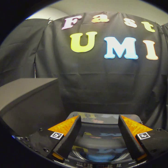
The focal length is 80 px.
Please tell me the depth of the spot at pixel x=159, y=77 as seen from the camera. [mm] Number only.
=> 536
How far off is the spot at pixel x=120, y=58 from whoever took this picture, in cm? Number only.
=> 64.9
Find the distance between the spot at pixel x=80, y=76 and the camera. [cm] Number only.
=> 82.5
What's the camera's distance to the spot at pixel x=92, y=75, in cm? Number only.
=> 78.8
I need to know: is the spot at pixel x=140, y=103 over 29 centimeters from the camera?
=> Yes
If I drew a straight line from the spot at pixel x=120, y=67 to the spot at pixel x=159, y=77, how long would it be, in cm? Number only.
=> 49.1
